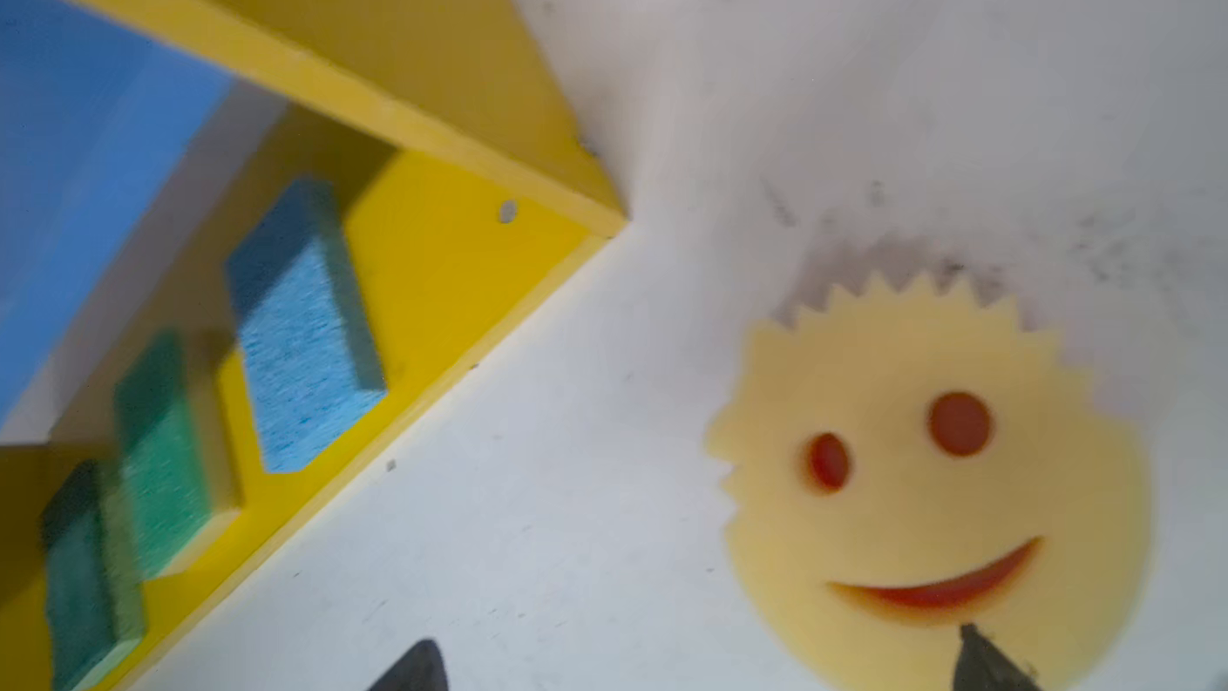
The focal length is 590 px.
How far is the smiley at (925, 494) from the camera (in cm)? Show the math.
True size ≈ 10.0 cm
Opposite edges: (727, 547), (1137, 439)
Apparent size = √((1137 − 727)² + (547 − 439)²) = 424 px
Distance = focal length × true size / apparent size = 590 × 10.0 / 424 = 13.9 cm
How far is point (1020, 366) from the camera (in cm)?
13.5
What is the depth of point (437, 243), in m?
0.269
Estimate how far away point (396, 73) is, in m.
0.150
